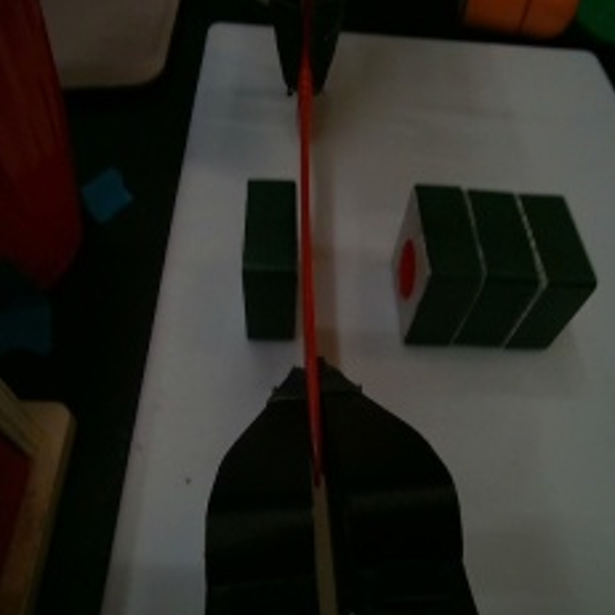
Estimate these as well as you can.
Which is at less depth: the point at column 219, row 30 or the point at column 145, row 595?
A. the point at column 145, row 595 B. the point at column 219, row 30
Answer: A
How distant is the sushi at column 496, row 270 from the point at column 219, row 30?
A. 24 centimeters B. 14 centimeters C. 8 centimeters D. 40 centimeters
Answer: A
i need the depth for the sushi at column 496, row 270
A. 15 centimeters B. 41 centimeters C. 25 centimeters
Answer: A
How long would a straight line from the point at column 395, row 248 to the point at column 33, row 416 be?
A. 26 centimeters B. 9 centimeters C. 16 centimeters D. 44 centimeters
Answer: C
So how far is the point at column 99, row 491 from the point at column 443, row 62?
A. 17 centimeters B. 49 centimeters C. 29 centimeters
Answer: C
